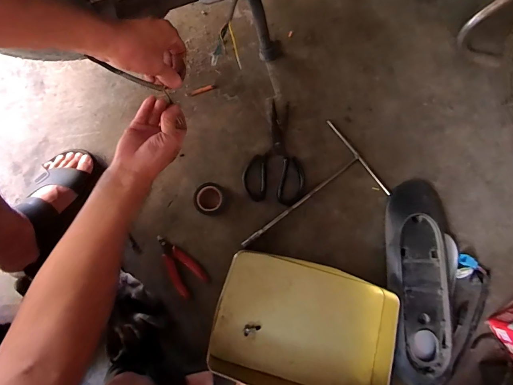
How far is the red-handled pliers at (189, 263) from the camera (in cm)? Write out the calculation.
Edge pixels: (158, 236), (188, 299)
Actual span parallel to the image plane ≈ 13.1 cm
Span in the image = √((188 - 158)² + (299 - 236)²) = 70 px
Focal length ≈ 310 px
Distance from the camera = focal length · actual span / span in the image = 310 · 13.1 / 70 = 58.0 cm
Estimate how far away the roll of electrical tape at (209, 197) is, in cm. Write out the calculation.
Edge pixels: (209, 182), (209, 215)
Actual span parallel to the image plane ≈ 6.6 cm
Span in the image = 215 - 182 = 33 px
Distance from the camera = focal length · actual span / span in the image = 310 · 6.6 / 33 = 62.0 cm
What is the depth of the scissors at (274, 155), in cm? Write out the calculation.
Edge pixels: (288, 104), (250, 198)
Actual span parallel to the image plane ≈ 21.0 cm
Span in the image = √((288 - 250)² + (198 - 104)²) = 101 px
Distance from the camera = focal length · actual span / span in the image = 310 · 21.0 / 101 = 64.5 cm
